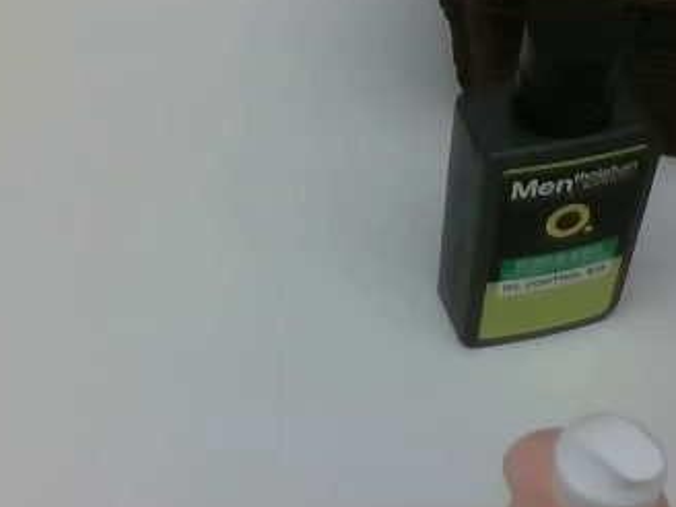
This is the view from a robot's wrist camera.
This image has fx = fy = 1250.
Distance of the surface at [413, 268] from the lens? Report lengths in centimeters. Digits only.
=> 55.7
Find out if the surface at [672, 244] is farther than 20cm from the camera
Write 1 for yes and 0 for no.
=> 1
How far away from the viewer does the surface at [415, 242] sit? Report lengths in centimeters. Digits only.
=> 56.8
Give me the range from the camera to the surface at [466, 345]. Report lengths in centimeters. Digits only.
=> 52.6
